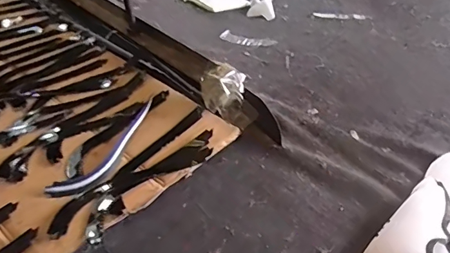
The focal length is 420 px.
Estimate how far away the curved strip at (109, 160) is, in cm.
52.6
